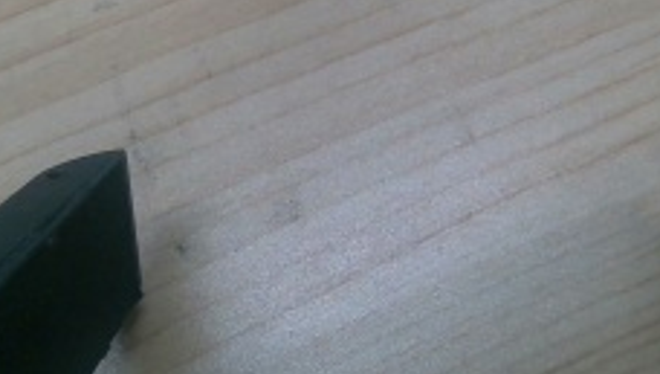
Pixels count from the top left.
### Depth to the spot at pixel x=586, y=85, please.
Close to 11.6 cm.

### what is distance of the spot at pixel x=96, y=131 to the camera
11.7 cm from the camera.

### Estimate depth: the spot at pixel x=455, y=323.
10.3 cm.

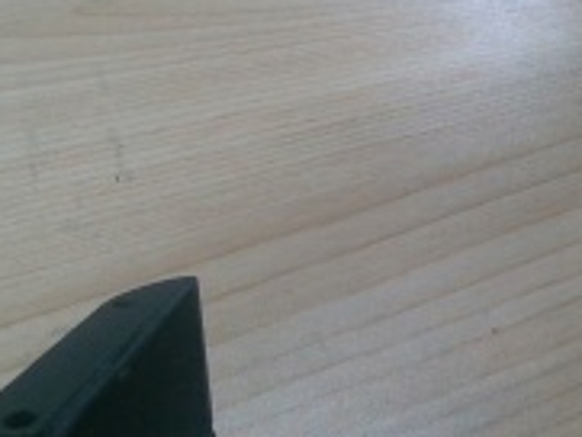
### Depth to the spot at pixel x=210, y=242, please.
Close to 17.7 cm.

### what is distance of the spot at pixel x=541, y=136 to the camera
19.1 cm from the camera.

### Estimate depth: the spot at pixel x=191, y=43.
22.2 cm.

